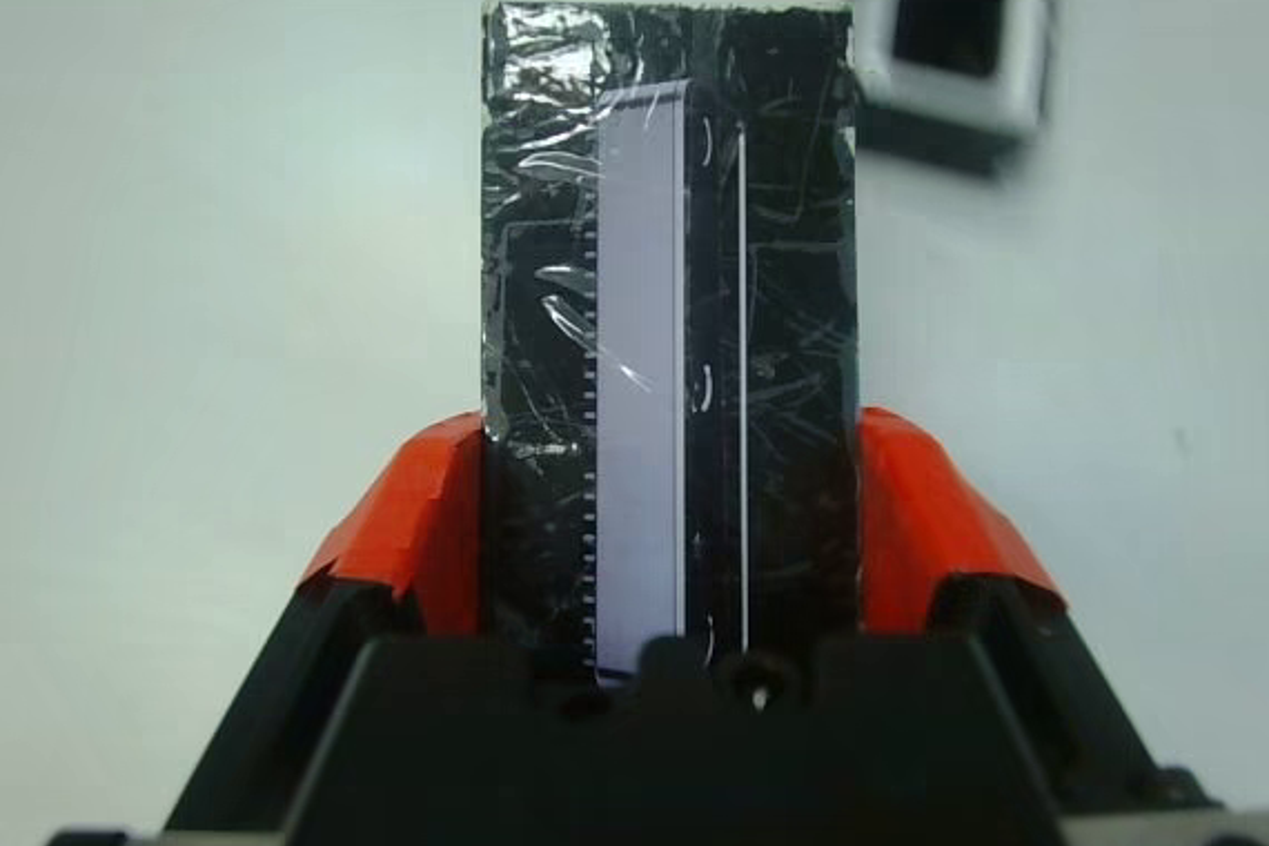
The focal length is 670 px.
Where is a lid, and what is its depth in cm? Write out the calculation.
Pixel: (669, 355)
Endpoints: (484, 341), (856, 341)
Size in pixels = 856 − 484 = 372 px
Actual size ≈ 6.2 cm
Distance from the camera = focal length × actual size / size in pixels = 670 × 6.2 / 372 = 11.2 cm
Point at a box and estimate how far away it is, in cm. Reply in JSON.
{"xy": [962, 32], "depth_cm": 16.0}
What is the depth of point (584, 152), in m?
0.114
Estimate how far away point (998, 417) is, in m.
0.165
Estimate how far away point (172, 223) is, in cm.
16.1
